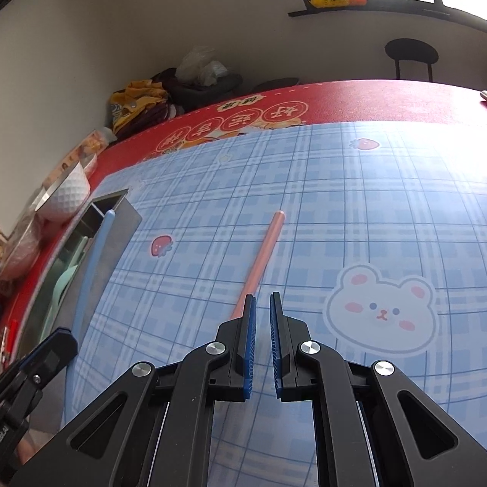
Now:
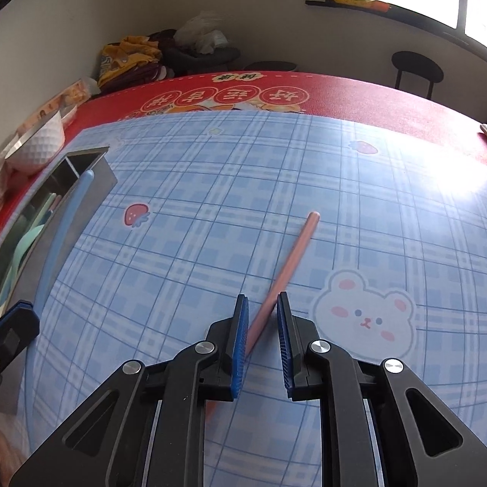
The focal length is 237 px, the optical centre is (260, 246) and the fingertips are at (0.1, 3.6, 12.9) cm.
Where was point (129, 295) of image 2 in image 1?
[160, 317]
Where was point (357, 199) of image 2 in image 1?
[363, 195]
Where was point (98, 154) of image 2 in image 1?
[120, 195]
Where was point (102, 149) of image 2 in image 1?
[123, 191]
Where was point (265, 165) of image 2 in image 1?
[272, 180]
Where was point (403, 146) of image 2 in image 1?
[404, 133]
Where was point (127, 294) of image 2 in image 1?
[157, 316]
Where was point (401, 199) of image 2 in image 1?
[407, 186]
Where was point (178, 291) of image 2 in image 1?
[202, 307]
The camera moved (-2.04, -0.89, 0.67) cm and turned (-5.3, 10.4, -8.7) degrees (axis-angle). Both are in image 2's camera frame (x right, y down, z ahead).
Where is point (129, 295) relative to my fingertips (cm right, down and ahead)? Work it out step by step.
Same point in image 1: (160, 317)
Lens distortion: too large to triangulate
Depth by eye ≈ 13.9 cm
Right of the camera ≈ -8.8 cm
Down from the camera ≈ 3.3 cm
Offset = (right, down, depth) - fingertips = (-8.8, 3.3, 13.9) - (0.1, 3.6, 12.9) = (-8.9, -0.3, 1.0) cm
Would closing now pinch that exact spot? no
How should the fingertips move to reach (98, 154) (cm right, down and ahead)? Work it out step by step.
Same point in image 1: (120, 195)
Lens distortion: too large to triangulate
Depth by eye ≈ 17.8 cm
Right of the camera ≈ -15.9 cm
Down from the camera ≈ -9.1 cm
Offset = (right, down, depth) - fingertips = (-15.9, -9.1, 17.8) - (0.1, 3.6, 12.9) = (-16.0, -12.7, 4.9) cm
Would closing now pinch that exact spot? no
